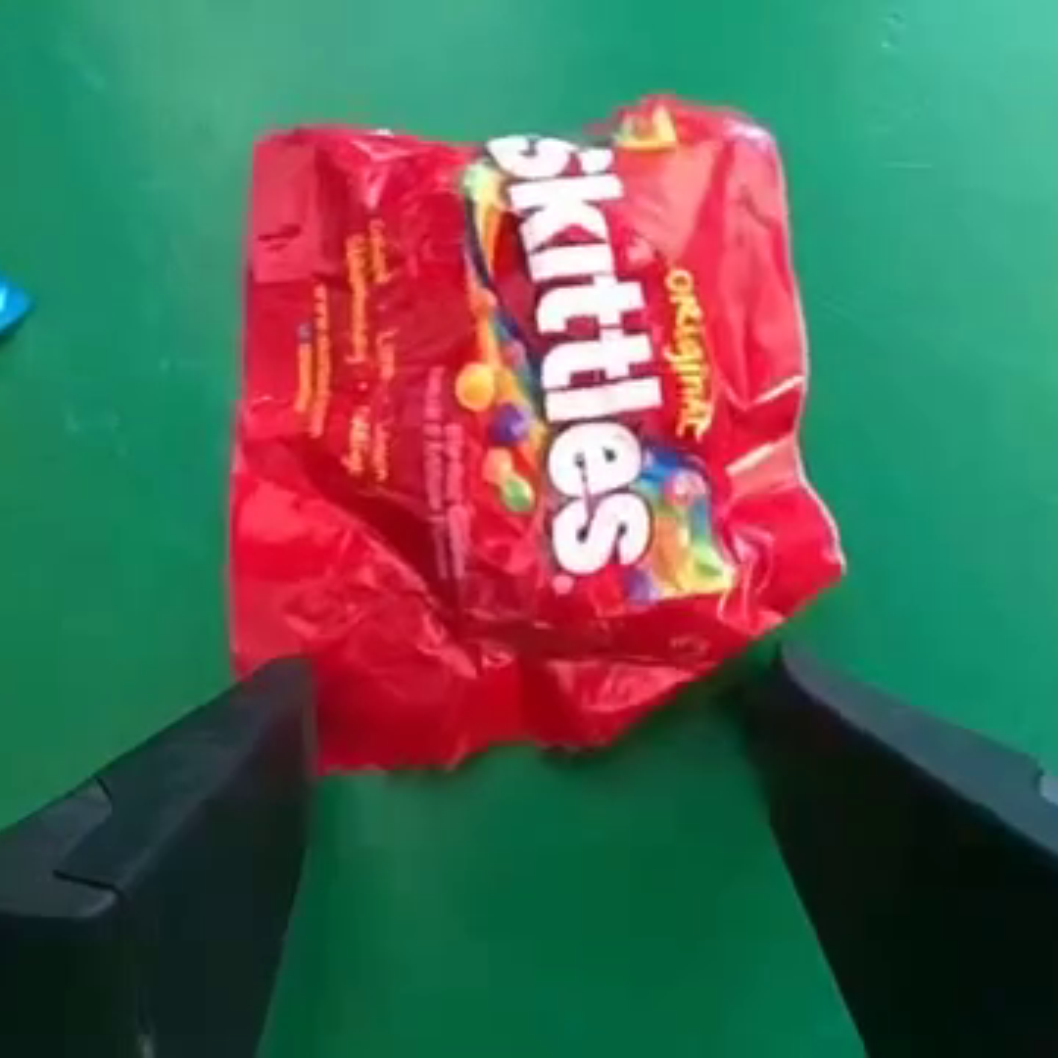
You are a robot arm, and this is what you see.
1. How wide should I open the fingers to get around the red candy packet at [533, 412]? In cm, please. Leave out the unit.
6.2
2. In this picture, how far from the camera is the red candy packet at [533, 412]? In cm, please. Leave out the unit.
10.0
